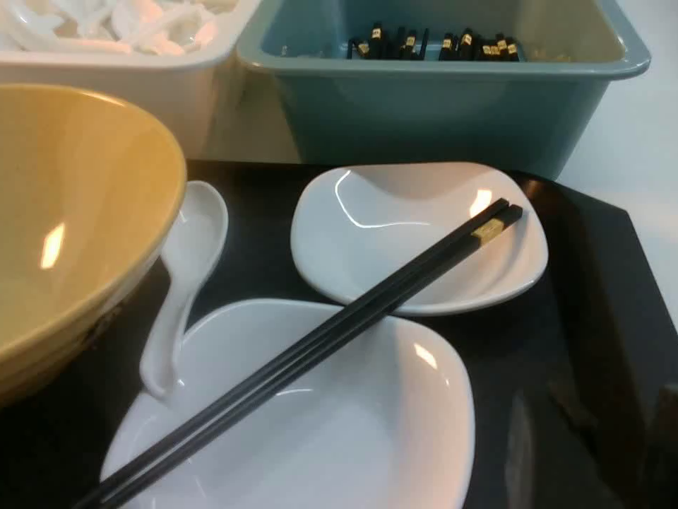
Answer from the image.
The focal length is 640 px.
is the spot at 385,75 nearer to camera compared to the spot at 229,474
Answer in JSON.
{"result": false}

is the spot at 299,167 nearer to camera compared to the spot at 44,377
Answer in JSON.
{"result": false}

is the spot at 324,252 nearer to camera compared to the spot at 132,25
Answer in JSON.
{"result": true}

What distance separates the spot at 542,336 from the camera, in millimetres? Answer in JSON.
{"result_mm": 299}

